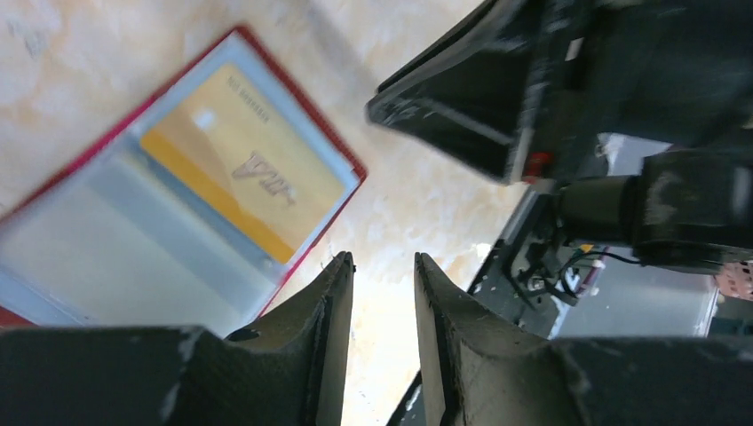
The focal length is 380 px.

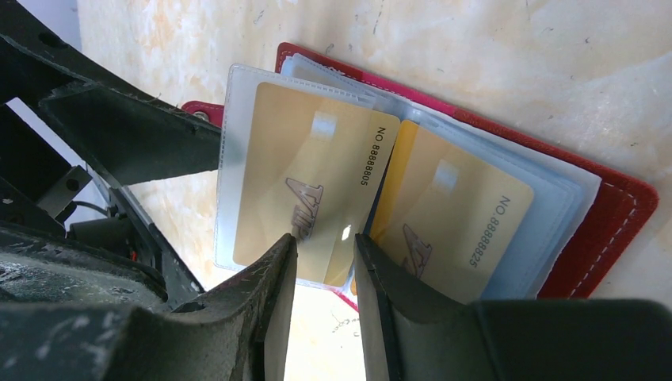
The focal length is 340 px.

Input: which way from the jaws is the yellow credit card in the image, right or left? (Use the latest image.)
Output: Right.
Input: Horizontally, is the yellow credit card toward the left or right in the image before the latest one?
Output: Left.
